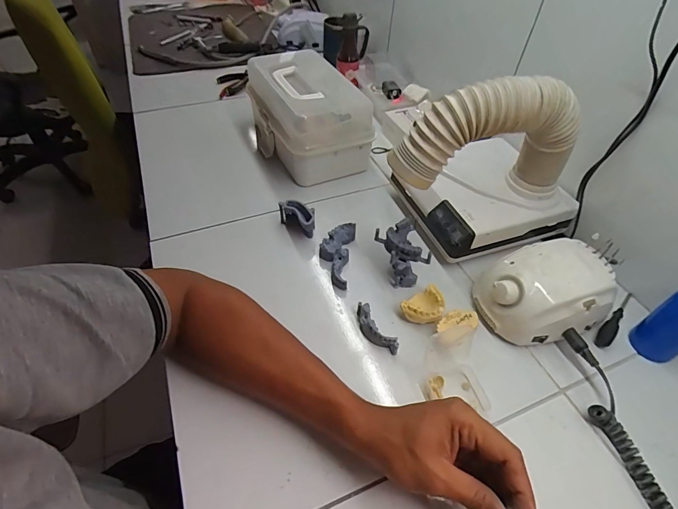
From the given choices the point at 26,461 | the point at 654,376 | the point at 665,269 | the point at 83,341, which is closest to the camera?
the point at 26,461

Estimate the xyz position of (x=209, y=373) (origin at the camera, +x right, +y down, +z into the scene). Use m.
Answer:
(-0.135, 0.123, 0.390)

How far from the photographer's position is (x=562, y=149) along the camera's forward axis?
461mm

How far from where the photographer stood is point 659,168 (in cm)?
47.1

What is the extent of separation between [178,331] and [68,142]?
1602 millimetres

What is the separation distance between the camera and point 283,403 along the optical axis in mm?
370

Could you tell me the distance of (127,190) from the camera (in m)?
1.537

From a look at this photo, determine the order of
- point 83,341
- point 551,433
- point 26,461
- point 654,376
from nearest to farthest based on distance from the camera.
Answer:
point 26,461
point 83,341
point 551,433
point 654,376

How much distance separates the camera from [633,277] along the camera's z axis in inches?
21.38

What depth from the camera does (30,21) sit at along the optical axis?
71.0cm

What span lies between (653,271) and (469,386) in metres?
0.336

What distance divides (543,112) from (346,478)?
1.397ft

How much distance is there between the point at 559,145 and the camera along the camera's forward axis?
452 mm

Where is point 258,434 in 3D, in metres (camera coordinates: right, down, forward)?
(-0.081, 0.180, 0.375)

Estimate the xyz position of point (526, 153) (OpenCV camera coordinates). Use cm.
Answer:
(24.9, -13.5, 50.1)

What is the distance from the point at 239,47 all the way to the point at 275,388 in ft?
2.572

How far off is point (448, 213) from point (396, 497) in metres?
0.350

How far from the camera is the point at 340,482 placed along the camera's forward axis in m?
0.357

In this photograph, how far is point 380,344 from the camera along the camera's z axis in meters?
0.447

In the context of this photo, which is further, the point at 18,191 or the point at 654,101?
the point at 18,191

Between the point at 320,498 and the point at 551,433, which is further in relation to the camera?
the point at 551,433

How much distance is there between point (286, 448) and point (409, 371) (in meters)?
0.158

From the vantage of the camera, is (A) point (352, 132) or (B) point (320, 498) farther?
(A) point (352, 132)
